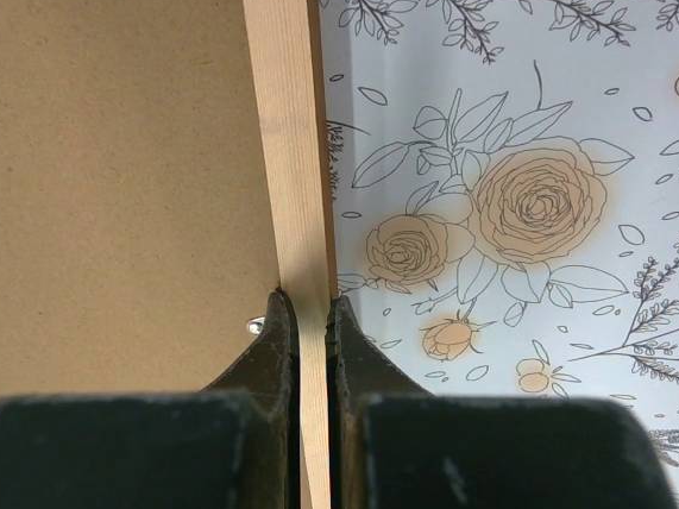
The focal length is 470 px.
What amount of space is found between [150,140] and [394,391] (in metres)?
0.10

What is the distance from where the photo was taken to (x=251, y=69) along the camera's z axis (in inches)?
4.84

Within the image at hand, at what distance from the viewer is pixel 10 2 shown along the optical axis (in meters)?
0.12

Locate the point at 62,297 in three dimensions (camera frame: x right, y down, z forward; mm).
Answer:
(-101, 16, 165)

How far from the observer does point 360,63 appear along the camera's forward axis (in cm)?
12.6

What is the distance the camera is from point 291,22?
108mm

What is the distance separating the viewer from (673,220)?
0.14 meters

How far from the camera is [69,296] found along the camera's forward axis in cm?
16.4

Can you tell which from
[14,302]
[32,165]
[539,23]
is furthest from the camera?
[14,302]

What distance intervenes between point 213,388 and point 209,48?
9.0cm

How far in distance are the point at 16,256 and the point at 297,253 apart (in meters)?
0.10

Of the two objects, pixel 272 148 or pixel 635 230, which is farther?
pixel 635 230

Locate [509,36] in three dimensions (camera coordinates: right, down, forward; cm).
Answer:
(4.4, -5.6, 12.0)

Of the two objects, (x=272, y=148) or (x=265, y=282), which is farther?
(x=265, y=282)

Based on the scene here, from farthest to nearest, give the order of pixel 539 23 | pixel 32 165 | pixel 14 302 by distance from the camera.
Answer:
pixel 14 302, pixel 32 165, pixel 539 23

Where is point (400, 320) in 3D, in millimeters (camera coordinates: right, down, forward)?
(21, 23, 167)

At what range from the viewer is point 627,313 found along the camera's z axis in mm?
159

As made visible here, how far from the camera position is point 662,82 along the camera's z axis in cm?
12.3

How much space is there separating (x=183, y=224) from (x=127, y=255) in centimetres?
2.5

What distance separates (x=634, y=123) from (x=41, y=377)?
22.7 centimetres

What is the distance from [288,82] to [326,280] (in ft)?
0.18

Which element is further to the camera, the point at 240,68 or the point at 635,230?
the point at 635,230

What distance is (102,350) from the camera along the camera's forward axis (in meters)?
0.17
